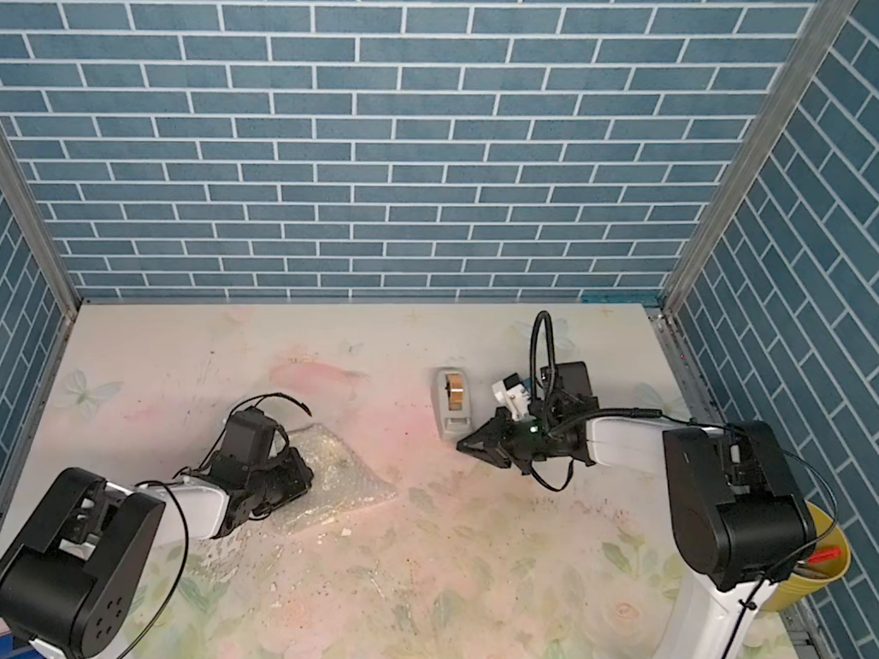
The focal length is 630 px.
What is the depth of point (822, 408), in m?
0.879
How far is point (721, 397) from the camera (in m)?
1.131
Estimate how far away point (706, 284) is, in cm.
116.9
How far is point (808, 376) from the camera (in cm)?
90.8
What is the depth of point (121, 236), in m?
1.145
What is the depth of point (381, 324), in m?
1.219
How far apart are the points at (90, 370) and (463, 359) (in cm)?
67.1
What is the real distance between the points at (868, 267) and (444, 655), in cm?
73.5
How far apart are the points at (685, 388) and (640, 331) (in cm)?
13.8
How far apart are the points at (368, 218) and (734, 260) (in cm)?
63.3
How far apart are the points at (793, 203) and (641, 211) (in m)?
0.233
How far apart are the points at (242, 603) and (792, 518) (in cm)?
64.6
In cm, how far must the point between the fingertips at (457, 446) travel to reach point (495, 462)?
7.6
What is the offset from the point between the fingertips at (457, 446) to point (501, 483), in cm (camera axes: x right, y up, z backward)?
7.1, -5.9, -0.6
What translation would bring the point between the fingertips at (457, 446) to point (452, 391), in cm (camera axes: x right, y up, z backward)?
0.2, 8.3, -5.3
